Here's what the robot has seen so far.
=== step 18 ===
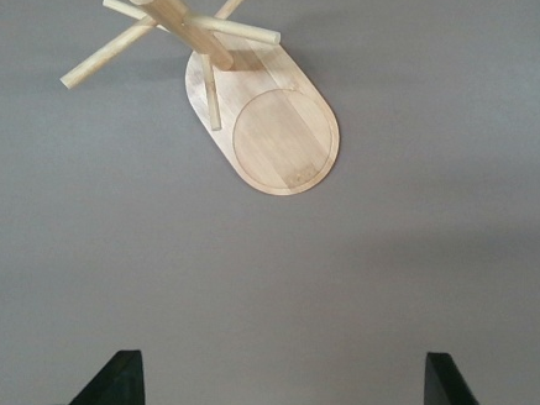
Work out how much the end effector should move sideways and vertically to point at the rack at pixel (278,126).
1.3 inches left and 4.4 inches up, roughly.
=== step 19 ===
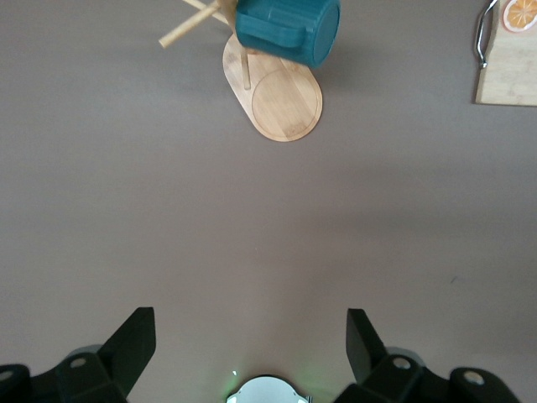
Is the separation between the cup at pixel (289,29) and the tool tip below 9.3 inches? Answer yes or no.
no
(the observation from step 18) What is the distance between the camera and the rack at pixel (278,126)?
Close to 22.8 inches.
